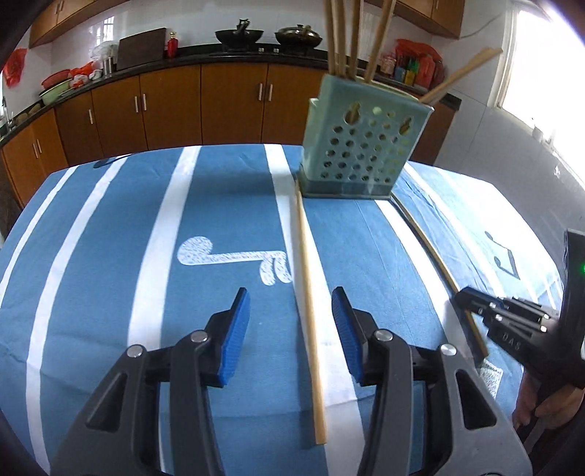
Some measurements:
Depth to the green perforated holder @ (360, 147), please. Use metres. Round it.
0.22 m
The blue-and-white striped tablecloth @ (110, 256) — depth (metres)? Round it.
0.16 m
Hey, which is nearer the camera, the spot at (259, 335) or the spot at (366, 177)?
The spot at (259, 335)
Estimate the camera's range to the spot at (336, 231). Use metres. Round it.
0.23 m
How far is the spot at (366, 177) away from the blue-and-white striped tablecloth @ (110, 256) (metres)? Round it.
0.30 m
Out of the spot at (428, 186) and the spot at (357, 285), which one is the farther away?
The spot at (428, 186)
